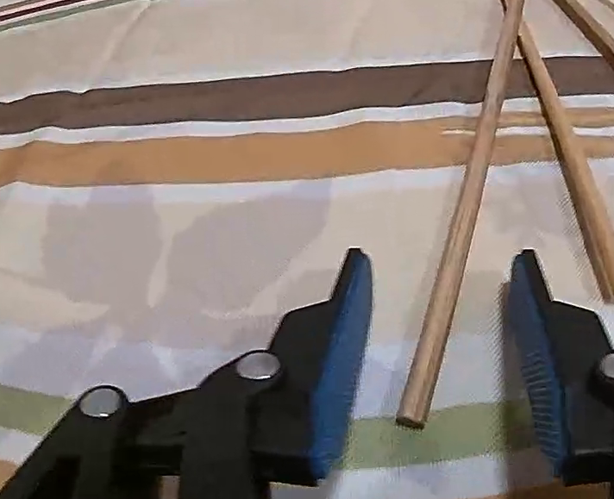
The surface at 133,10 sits 11.0 in from the camera.
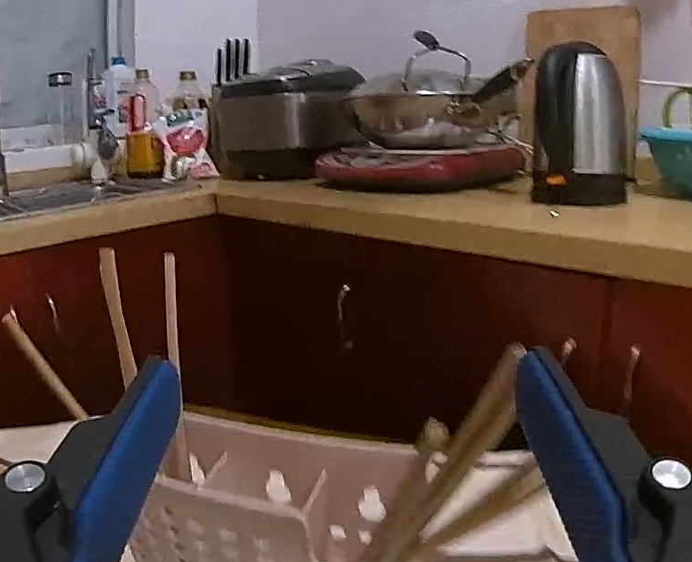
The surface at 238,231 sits 39.6 in from the camera.
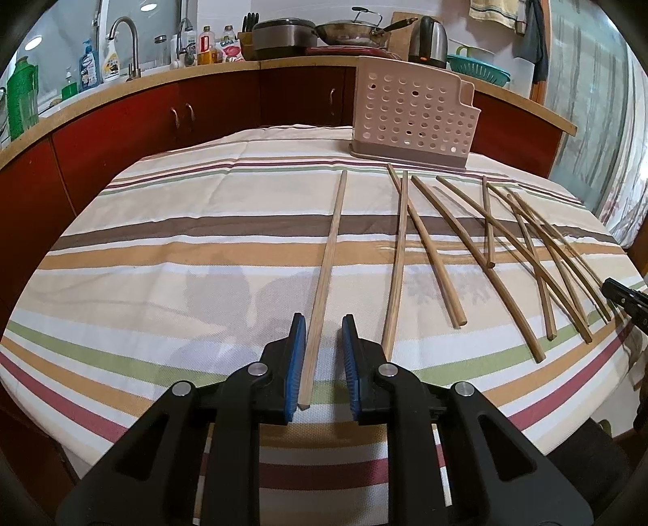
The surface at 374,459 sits 3.2 in from the camera.
